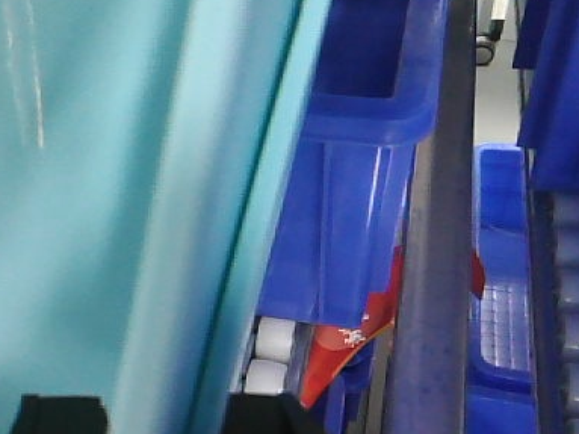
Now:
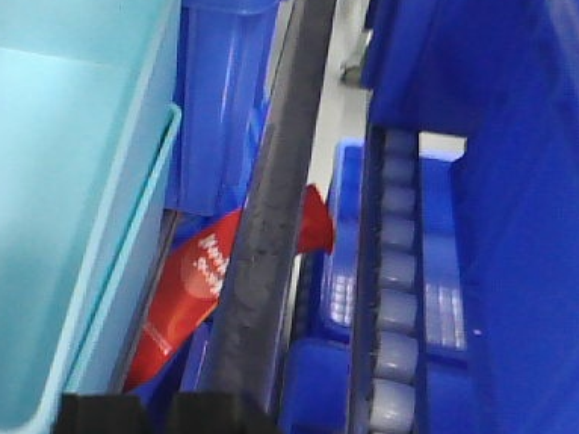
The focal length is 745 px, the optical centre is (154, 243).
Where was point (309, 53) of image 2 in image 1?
[455, 122]
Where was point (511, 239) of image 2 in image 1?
out of view
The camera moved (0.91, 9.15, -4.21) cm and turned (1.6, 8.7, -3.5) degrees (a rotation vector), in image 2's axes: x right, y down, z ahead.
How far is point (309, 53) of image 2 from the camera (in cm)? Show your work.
In image 1: (455, 122)
Lens distortion: small
Without the rotation = (455, 122) rotated by (-1.6, -8.7, 3.5) degrees = (335, 163)
Parallax in y = 163 - 53 = 110 px
Pixels from centre = 163 - 243 = -80 px
Depth = (focal length × move down - pixels from centre × move ahead) / parallax = (745 × 9.15 - (-80) × (-4.21)) / 110 = (6816.75 - 336.8) / 110 = 6479.95 / 110 = 58.9 cm
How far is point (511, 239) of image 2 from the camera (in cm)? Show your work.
In image 1: out of view, so can't triangulate
Depth by eye ≈ 41.8 cm
